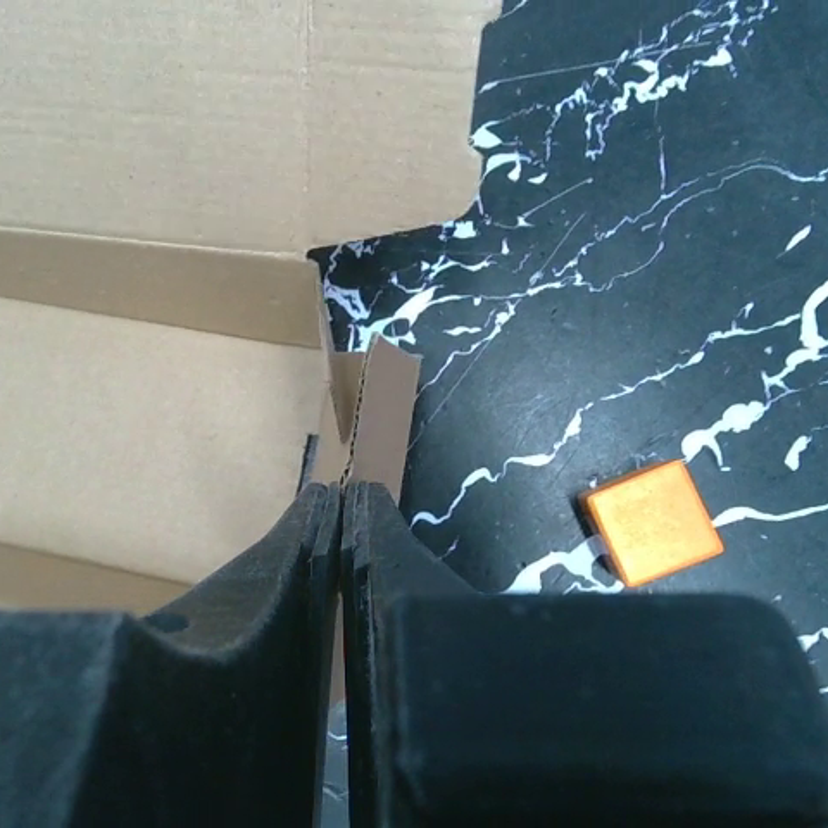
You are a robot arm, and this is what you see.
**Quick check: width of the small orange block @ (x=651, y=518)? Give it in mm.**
29 millimeters.

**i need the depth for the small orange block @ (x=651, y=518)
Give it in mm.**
190 millimeters.

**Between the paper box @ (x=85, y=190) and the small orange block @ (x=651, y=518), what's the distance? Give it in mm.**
182 millimeters.

